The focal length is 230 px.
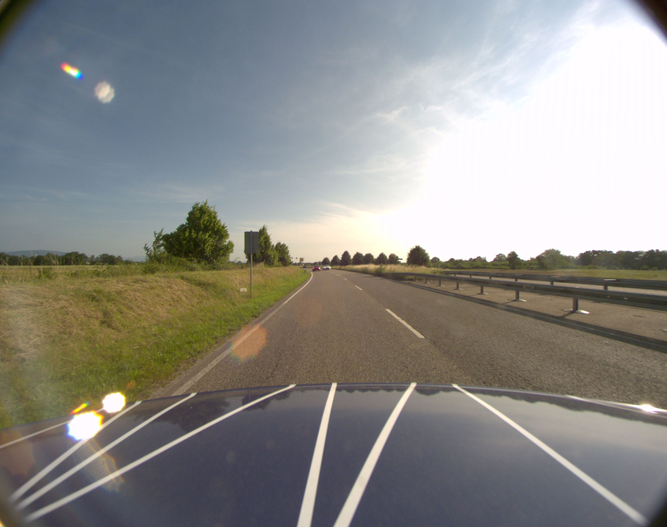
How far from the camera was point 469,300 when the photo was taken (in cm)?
973

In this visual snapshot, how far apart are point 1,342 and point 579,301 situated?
37.5ft

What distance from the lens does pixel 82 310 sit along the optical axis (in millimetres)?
4755

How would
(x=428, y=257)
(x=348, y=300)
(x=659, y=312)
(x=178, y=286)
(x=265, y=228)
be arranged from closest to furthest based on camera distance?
(x=659, y=312) < (x=178, y=286) < (x=348, y=300) < (x=265, y=228) < (x=428, y=257)

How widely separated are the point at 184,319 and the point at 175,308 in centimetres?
84

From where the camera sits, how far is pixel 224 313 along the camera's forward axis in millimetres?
7502

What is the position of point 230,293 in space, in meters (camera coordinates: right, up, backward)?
(-4.30, -1.13, -9.65)

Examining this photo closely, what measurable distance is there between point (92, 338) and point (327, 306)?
257 inches

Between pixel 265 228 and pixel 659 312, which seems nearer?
pixel 659 312

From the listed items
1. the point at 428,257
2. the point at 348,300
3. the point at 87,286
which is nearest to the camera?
the point at 87,286

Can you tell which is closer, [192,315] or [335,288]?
[192,315]

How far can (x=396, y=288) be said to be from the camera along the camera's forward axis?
14695 millimetres

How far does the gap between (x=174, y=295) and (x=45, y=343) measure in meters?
3.60

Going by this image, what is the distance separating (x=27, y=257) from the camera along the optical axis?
18.7ft

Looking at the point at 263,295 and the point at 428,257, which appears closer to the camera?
the point at 263,295

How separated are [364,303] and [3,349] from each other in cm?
873

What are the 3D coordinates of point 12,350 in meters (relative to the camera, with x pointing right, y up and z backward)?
(-4.59, -1.20, -3.34)

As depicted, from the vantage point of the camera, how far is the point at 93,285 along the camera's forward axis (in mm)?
6481

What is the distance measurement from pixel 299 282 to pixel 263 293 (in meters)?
7.44

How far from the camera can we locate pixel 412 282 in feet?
60.7

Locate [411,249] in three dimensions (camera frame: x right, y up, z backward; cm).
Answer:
(2036, 445, -6252)

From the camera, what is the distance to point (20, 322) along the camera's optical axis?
12.6 feet

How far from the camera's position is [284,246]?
47.2m
